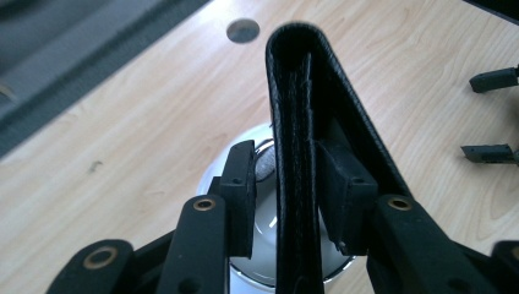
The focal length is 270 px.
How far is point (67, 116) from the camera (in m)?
0.35
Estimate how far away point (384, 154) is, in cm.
8.4
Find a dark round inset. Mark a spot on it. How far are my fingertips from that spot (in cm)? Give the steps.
Where the fingertips would meet: pixel (282, 164), depth ~ 11.4 cm
Dark round inset: pixel (244, 27), depth ~ 39.0 cm
Ahead = object depth - fingertip depth = 39.0 - 11.4 = 27.6 cm
Right of the fingertips ~ -3.3 cm
Down from the fingertips ~ -18.4 cm
Straight-line distance = sqrt(ahead**2 + right**2 + down**2) = sqrt(27.6**2 + (-3.3)**2 + (-18.4)**2) = 33.3 cm
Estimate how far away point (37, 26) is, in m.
1.22
